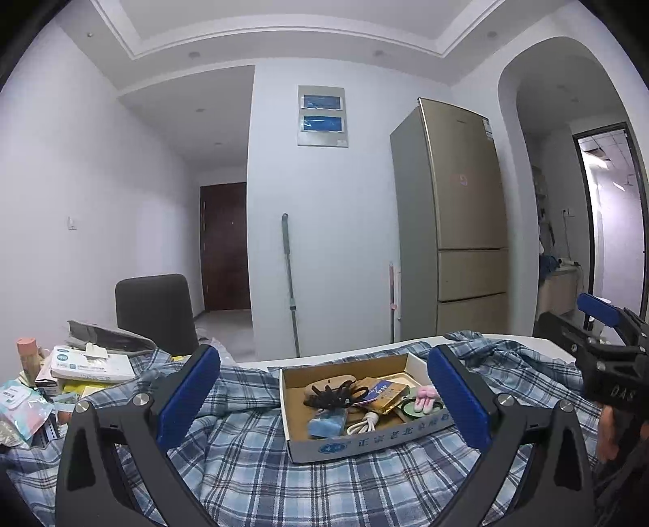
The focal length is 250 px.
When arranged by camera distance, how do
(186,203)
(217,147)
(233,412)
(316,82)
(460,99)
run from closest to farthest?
(233,412), (316,82), (460,99), (217,147), (186,203)

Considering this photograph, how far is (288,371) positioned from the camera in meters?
0.389

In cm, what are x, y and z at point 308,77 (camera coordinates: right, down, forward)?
(-11.6, -140.8, 137.9)

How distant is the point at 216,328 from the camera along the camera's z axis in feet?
10.052

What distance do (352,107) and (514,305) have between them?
5.713ft

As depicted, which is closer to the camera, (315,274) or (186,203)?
(315,274)

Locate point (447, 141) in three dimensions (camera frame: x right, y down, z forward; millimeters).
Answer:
(630, -679, 1034)

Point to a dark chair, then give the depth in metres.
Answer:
[154,312], 0.849 metres

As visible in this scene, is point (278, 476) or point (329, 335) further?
point (329, 335)

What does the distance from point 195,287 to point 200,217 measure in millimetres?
1182

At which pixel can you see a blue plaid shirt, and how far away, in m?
(252, 462), 0.217 m

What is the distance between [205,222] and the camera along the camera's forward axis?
3813mm

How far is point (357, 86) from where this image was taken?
4.715 feet

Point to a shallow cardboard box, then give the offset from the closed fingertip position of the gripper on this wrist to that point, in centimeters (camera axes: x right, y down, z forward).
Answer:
(365, 444), offset (4.6, 15.6, 9.8)

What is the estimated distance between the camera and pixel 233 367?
0.369 meters

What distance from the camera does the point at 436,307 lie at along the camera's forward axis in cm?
114.2

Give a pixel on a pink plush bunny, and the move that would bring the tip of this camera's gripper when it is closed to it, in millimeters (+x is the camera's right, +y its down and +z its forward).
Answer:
(427, 399), offset (134, 129, 143)

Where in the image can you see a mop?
(290, 284)

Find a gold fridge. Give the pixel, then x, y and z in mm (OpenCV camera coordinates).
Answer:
[458,219], at (660, -266, 1075)

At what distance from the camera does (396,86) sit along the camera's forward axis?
1.483m

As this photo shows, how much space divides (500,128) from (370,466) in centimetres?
200.5

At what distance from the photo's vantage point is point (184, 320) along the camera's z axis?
38.49 inches

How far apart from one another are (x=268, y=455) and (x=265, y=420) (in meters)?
0.074
